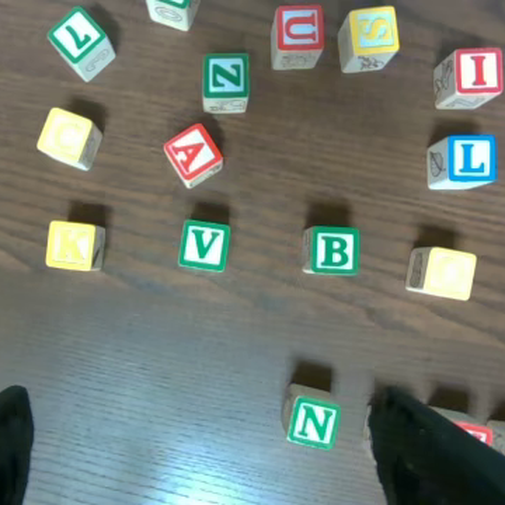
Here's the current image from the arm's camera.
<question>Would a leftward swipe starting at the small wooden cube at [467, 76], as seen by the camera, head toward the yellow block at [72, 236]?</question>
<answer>Yes.</answer>
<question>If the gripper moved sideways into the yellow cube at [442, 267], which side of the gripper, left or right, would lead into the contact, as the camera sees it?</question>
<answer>Right.</answer>
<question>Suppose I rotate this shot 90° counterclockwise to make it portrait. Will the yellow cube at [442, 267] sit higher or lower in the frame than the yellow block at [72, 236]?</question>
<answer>Higher.</answer>
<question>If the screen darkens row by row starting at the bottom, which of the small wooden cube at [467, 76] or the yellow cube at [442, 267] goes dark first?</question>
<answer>The yellow cube.</answer>
